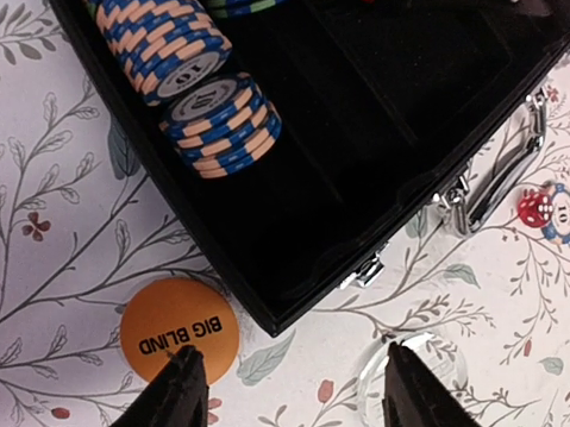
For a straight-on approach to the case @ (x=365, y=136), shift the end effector 3.0 centimetres right and 2.1 centimetres up.
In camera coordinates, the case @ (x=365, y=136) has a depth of 17.4 centimetres.
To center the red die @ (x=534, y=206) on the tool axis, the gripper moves 13.7 centimetres right and 2.5 centimetres down.
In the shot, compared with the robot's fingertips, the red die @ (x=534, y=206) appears higher.
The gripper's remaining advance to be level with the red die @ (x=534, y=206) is 11.2 centimetres.
